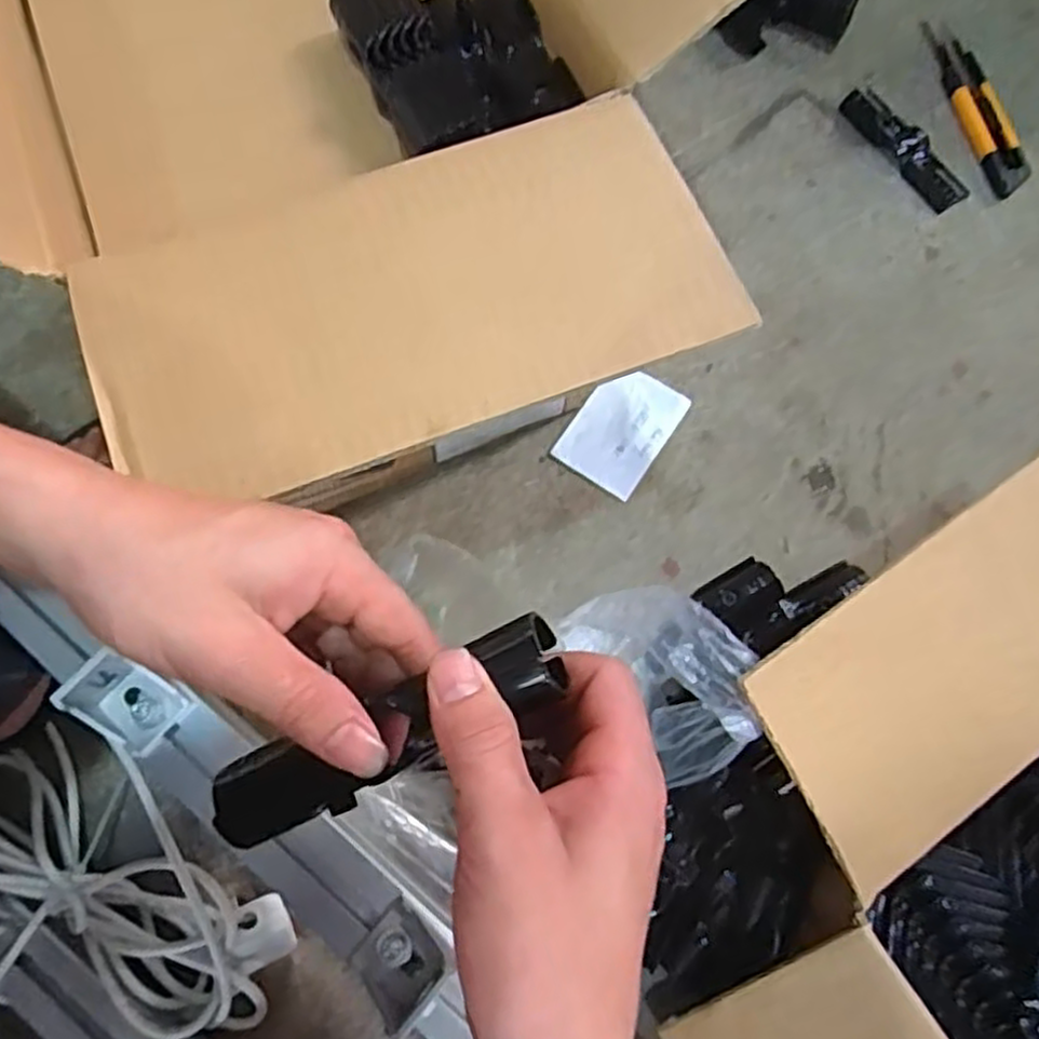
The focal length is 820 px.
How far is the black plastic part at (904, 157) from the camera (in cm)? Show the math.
Opposite edges: (851, 91), (959, 203)
True size parallel to the image plane ≈ 13.1 cm
Size in the image = √((959 - 851)² + (203 - 91)²) = 156 px
Depth = focal length × true size / size in the image = 820 × 13.1 / 156 = 68.9 cm
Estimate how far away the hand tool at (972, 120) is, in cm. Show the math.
Opposite edges: (923, 21), (1011, 195)
True size parallel to the image plane ≈ 16.5 cm
Size in the image = √((1011 - 923)² + (195 - 21)²) = 195 px
Depth = focal length × true size / size in the image = 820 × 16.5 / 195 = 69.4 cm
